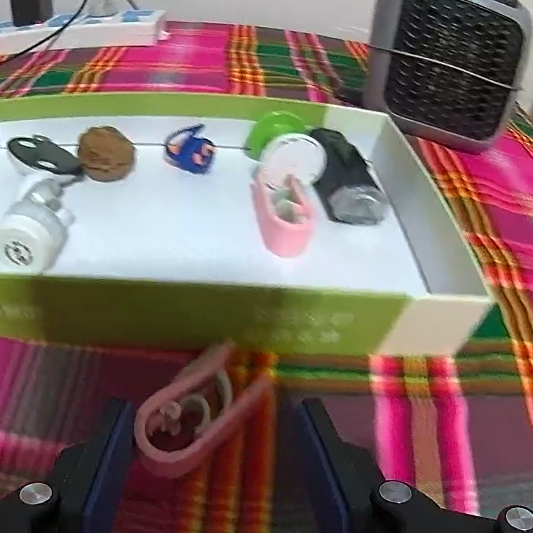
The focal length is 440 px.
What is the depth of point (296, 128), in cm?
22.2
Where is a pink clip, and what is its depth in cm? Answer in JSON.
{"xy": [163, 413], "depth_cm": 13.7}
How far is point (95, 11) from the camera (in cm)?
39.4
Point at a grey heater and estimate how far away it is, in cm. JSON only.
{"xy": [448, 35], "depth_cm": 21.9}
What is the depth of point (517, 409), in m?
0.144
